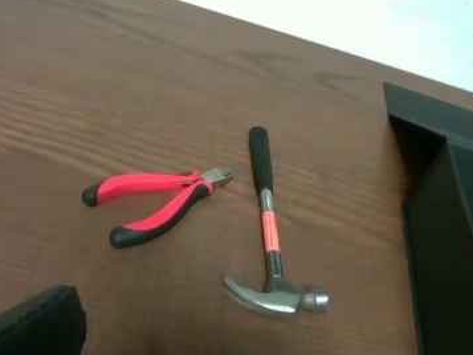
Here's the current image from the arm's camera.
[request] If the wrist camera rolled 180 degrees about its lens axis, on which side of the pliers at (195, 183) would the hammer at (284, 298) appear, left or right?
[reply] left
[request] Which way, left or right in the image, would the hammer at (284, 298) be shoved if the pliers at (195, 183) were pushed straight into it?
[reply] right
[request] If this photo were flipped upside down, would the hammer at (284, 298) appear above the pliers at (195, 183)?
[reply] yes
